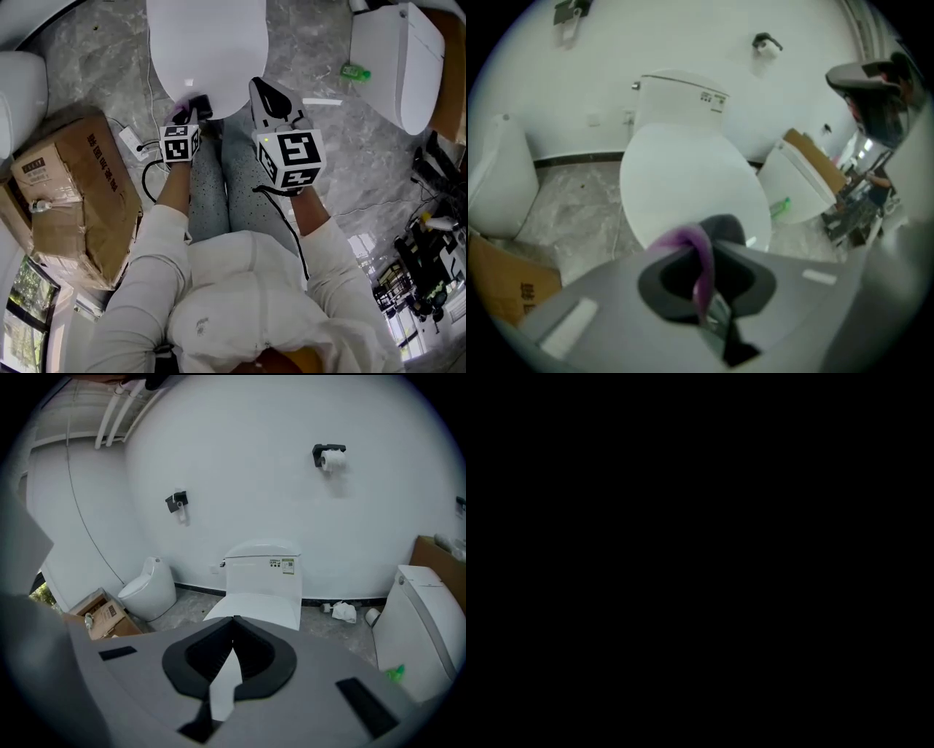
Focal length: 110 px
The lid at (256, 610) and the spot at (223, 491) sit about 29.4 inches from each other.
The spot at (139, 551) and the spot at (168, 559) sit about 20.4 inches from each other.
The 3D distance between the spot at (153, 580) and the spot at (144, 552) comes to 29.8 inches.
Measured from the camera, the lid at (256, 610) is 15.4 inches away.
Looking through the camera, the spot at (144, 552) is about 54.8 inches away.
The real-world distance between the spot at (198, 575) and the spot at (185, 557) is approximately 9.7 inches.
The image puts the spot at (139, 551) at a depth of 52.1 inches.
